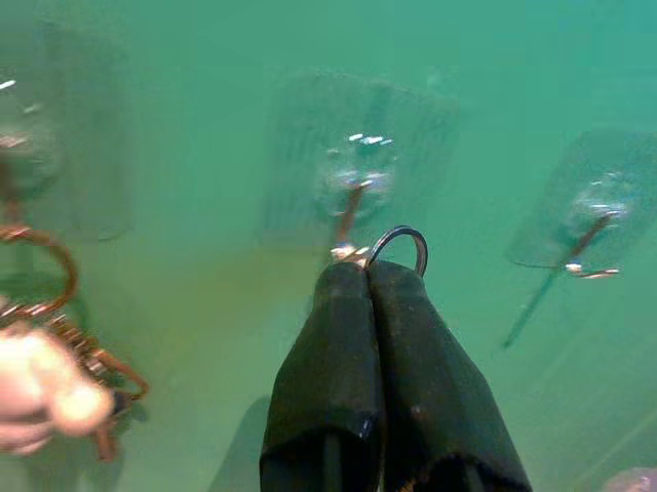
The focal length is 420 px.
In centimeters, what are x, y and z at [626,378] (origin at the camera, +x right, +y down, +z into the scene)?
(16.4, 7.4, 23.1)

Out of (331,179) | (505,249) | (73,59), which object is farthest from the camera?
(505,249)

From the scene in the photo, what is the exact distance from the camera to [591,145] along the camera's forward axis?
0.430 feet

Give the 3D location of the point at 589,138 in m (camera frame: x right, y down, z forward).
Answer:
(0.080, -0.033, 0.129)

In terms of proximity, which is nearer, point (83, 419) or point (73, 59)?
point (73, 59)

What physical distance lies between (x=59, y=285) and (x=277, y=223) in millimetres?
72

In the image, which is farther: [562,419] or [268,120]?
[562,419]

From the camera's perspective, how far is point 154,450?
194 millimetres

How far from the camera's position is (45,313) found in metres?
0.14

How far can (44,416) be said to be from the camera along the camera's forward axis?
0.12 meters

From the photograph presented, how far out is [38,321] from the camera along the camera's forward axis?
0.13 meters

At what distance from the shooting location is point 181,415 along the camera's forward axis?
0.586 ft

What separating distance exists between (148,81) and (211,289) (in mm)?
67

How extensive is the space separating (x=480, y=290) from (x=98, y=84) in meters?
0.14

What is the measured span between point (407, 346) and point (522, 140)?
0.09 meters

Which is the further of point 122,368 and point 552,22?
point 122,368

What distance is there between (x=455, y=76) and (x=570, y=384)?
0.19 metres

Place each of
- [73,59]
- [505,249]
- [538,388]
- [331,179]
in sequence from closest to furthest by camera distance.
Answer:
[73,59]
[331,179]
[505,249]
[538,388]

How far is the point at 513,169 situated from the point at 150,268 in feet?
0.39

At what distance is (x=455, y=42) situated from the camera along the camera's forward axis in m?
0.10

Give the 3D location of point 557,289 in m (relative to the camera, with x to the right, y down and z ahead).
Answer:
(0.092, 0.018, 0.170)

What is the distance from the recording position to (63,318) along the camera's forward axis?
138mm

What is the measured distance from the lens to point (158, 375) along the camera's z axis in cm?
15.9
